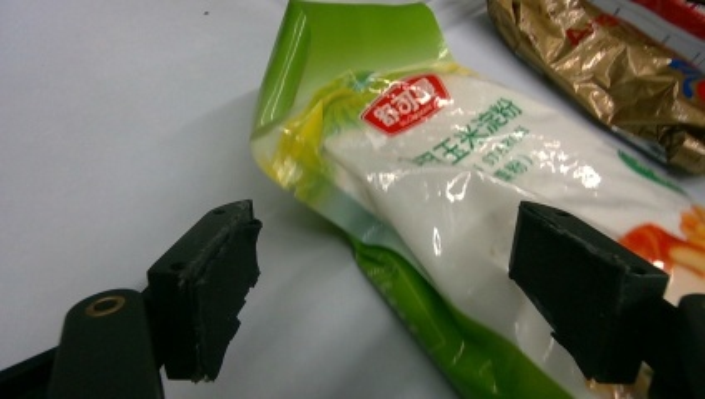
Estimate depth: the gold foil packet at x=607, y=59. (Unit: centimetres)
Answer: 19.8 centimetres
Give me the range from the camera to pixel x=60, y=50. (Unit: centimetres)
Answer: 17.0 centimetres
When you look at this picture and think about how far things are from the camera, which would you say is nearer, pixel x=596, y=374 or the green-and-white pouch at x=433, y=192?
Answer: Pixel x=596, y=374
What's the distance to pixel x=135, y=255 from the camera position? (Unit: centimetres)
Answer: 12.3 centimetres
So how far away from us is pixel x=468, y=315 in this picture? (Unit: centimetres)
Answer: 10.2 centimetres
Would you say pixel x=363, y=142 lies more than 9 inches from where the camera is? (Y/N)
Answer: N
